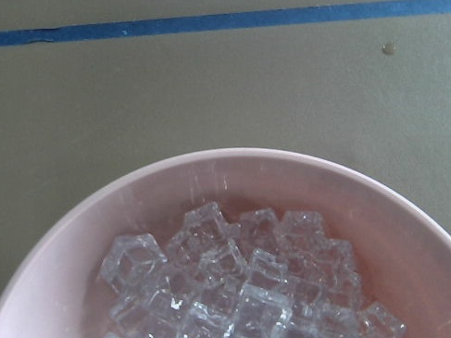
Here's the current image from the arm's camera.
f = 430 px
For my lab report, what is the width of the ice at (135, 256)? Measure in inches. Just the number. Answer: 1.3
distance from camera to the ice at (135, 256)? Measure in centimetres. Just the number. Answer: 21.6
